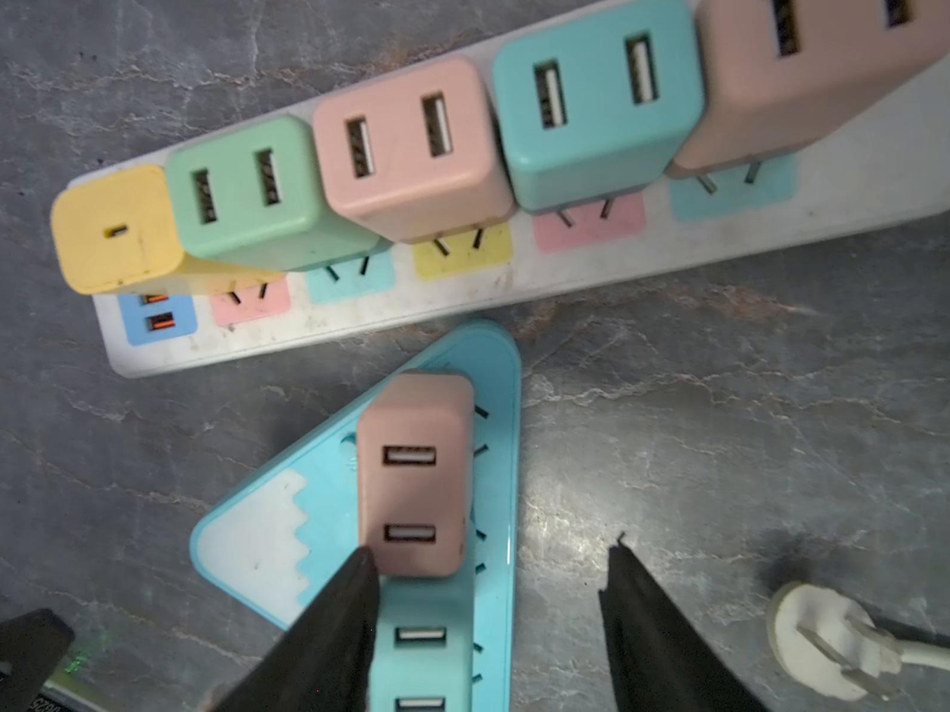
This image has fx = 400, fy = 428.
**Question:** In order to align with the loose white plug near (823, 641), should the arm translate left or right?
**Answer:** right

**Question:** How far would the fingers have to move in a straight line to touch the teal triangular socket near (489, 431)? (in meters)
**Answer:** 0.046 meters

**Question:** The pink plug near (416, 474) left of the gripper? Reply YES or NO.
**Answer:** YES

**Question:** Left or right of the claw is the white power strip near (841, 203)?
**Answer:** right

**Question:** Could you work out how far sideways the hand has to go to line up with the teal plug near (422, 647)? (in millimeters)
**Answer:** left 17 millimeters

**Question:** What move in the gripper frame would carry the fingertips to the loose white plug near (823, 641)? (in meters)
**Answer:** right 0.111 meters, down 0.053 meters, forward 0.016 meters

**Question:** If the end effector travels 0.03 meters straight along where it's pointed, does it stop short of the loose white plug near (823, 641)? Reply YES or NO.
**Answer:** NO

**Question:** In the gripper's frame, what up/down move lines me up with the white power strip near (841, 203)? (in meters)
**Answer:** up 0.071 meters

